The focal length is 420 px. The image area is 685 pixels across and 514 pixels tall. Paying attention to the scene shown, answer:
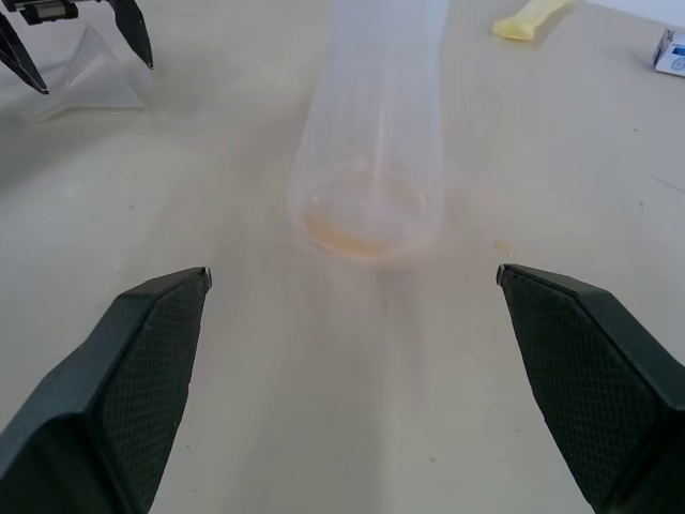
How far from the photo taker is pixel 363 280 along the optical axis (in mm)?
213

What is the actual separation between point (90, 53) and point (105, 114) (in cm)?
11.2

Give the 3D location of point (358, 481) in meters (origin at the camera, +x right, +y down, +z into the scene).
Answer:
(0.008, 0.078, 0.146)

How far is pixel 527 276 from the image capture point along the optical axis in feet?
0.302

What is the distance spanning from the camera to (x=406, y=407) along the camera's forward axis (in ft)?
0.546

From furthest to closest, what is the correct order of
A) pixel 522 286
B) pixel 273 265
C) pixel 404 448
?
pixel 273 265 → pixel 404 448 → pixel 522 286

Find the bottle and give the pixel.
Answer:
(368,127)

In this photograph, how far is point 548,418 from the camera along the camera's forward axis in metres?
0.080

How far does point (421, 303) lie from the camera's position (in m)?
0.205

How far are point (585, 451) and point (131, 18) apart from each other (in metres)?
0.379

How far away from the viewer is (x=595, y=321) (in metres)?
0.068

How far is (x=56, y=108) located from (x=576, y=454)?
374mm

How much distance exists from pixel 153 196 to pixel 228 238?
6.1cm

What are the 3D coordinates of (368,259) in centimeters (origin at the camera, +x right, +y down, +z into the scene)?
(1.7, 0.1, 22.4)

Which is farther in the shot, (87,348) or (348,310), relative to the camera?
(348,310)

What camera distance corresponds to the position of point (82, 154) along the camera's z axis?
0.907 ft

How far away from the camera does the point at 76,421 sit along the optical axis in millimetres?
54

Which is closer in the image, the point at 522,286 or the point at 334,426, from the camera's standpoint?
the point at 522,286
